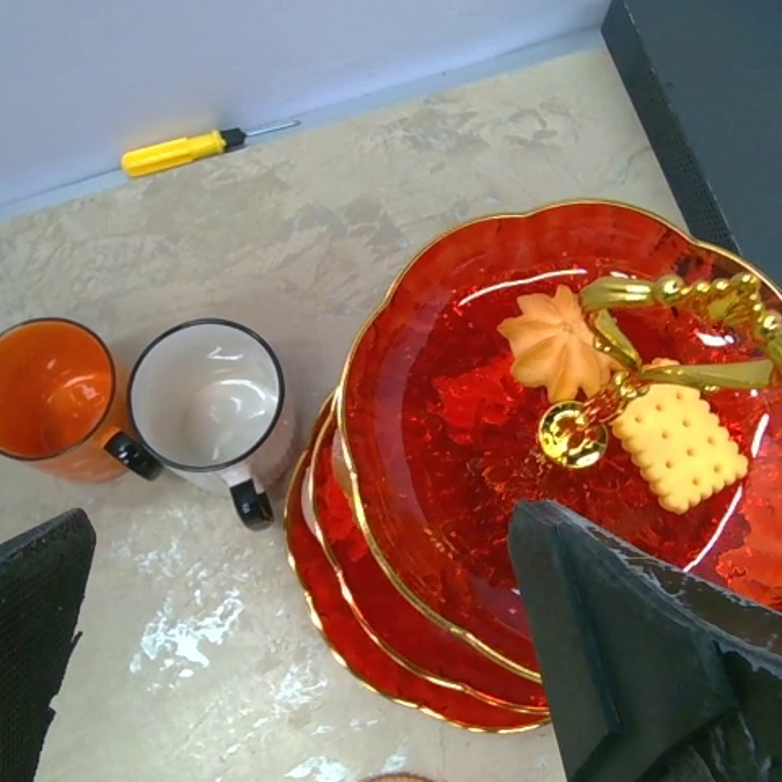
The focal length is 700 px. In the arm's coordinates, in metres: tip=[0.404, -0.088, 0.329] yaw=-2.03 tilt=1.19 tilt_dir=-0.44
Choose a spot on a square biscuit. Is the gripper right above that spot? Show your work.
Square biscuit: pixel (680, 443)
Where the gripper would land: (348, 589)
Gap right in the image ~ 0.112 m
Gap up in the image ~ 0.039 m
Image right, in the arm's axes = (cos(yaw), sin(yaw)) = (cos(-2.03), sin(-2.03)) = (-0.443, -0.896)
Image up, in the arm's axes = (-sin(yaw), cos(yaw)) = (0.896, -0.443)
Move = gap right * image right + gap up * image up = 0.112 * (-0.443, -0.896) + 0.039 * (0.896, -0.443) = (-0.015, -0.118) m
Target = tip + move = (0.404, -0.088) + (-0.015, -0.118) = (0.389, -0.206) m
Length of the move = sqrt((-0.015)**2 + (-0.118)**2) = 0.119 m
Lined up (within 0.02 m)? 0.119 >= 0.02, so no
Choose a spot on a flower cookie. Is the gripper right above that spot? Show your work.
Flower cookie: pixel (557, 341)
Where the gripper would land: (348, 589)
Gap right in the image ~ 0.075 m
Gap up in the image ~ 0.074 m
Image right, in the arm's axes = (cos(yaw), sin(yaw)) = (cos(-2.03), sin(-2.03)) = (-0.443, -0.896)
Image up, in the arm's axes = (-sin(yaw), cos(yaw)) = (0.896, -0.443)
Move = gap right * image right + gap up * image up = 0.075 * (-0.443, -0.896) + 0.074 * (0.896, -0.443) = (0.033, -0.100) m
Target = tip + move = (0.404, -0.088) + (0.033, -0.100) = (0.437, -0.188) m
Length of the move = sqrt(0.033**2 + (-0.100)**2) = 0.105 m
Lined up (within 0.02 m)? 0.105 >= 0.02, so no
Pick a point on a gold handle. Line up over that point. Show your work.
Gold handle: pixel (691, 307)
Where the gripper would land: (348, 589)
Gap right in the image ~ 0.119 m
Gap up in the image ~ 0.082 m
Image right, in the arm's axes = (cos(yaw), sin(yaw)) = (cos(-2.03), sin(-2.03)) = (-0.443, -0.896)
Image up, in the arm's axes = (-sin(yaw), cos(yaw)) = (0.896, -0.443)
Move = gap right * image right + gap up * image up = 0.119 * (-0.443, -0.896) + 0.082 * (0.896, -0.443) = (0.021, -0.143) m
Target = tip + move = (0.404, -0.088) + (0.021, -0.143) = (0.425, -0.231) m
Length of the move = sqrt(0.021**2 + (-0.143)**2) = 0.145 m
Lined up before moving (within 0.02 m)? 0.145 >= 0.02, so no
